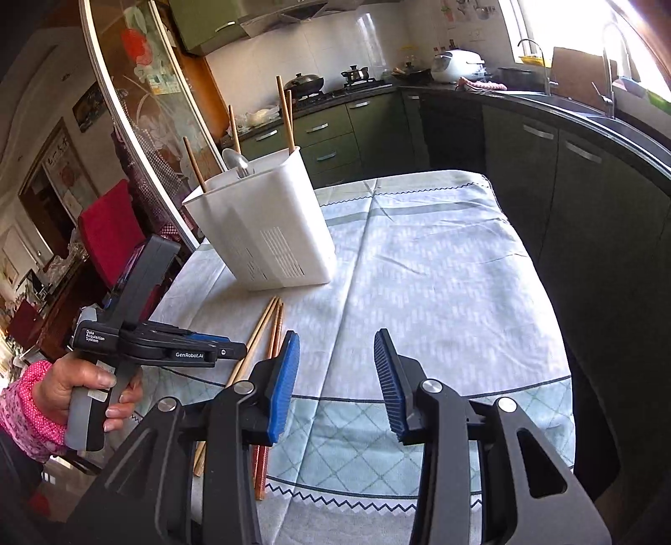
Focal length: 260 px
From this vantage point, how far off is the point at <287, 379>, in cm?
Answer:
9.3 cm
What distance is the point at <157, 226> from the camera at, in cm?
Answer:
110.8 cm
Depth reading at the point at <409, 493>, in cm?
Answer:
13.3 cm
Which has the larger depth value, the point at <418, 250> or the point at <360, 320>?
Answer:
the point at <418, 250>
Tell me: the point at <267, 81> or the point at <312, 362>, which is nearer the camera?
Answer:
the point at <312, 362>
